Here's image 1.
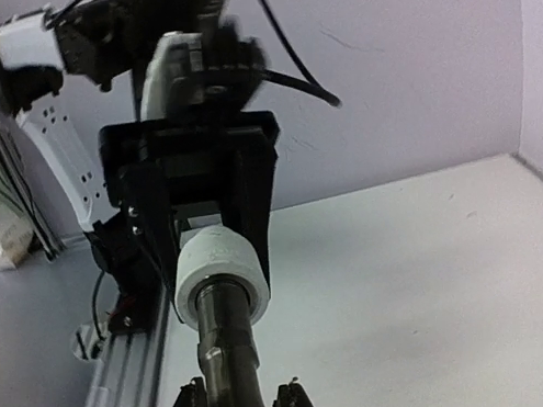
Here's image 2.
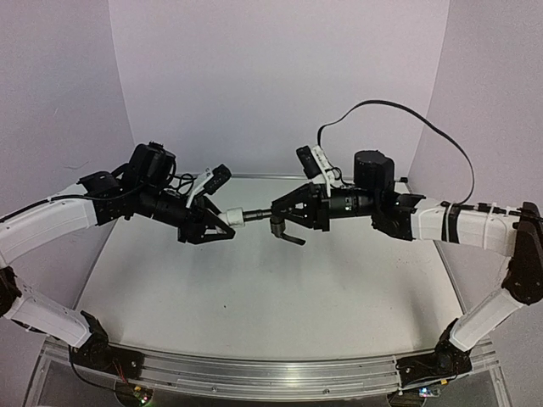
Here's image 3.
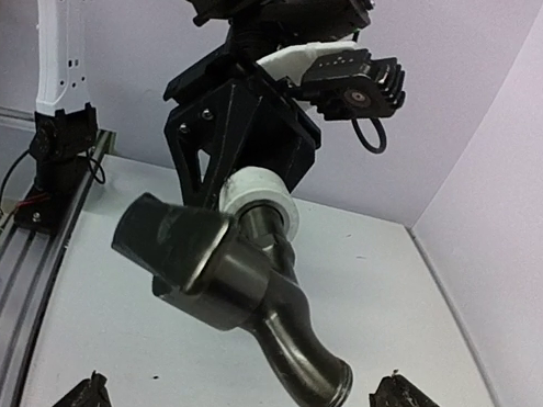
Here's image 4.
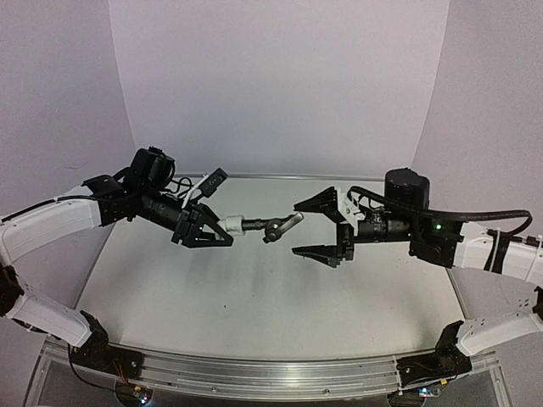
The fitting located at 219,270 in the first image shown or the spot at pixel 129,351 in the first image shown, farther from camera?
the spot at pixel 129,351 in the first image shown

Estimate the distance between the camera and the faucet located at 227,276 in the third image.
10.2 cm

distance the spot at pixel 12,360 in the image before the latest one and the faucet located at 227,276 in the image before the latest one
36.8 cm

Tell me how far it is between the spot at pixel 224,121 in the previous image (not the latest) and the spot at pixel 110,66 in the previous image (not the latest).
52.4 cm

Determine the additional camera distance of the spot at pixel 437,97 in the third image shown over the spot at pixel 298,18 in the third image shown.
47.6 cm

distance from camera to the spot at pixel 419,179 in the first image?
70.6 cm

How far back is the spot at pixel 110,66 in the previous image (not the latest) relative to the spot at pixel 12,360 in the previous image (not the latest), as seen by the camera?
29.6 cm

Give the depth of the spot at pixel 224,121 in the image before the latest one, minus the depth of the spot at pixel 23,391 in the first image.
-23.1 cm

